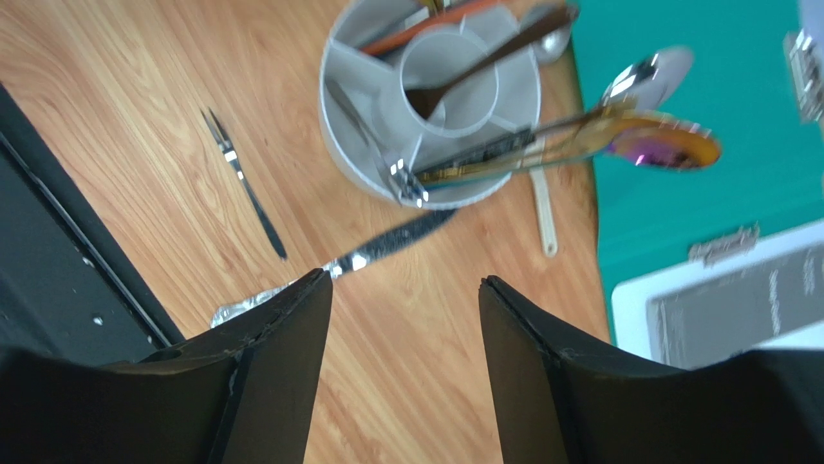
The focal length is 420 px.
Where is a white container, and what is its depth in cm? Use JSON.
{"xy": [467, 121], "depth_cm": 27.5}
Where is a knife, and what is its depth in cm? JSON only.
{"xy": [396, 239], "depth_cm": 36.1}
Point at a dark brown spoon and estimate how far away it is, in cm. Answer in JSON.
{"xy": [425, 97], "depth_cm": 29.2}
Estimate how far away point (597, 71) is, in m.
0.396
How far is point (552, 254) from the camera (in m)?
0.399
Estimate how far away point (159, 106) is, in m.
0.314
